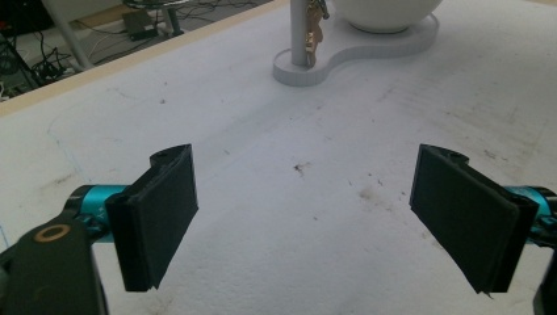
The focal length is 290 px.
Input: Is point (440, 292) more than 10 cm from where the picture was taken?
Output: yep
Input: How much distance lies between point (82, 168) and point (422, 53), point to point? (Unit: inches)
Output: I get 14.1 in.
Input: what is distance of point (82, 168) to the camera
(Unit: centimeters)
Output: That's 21.6 cm.
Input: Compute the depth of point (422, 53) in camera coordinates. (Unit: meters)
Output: About 0.327 m from the camera.
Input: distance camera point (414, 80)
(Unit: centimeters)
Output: Roughly 28.7 cm from the viewpoint.
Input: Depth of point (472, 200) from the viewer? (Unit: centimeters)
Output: Point (472, 200) sits about 7.7 cm away.
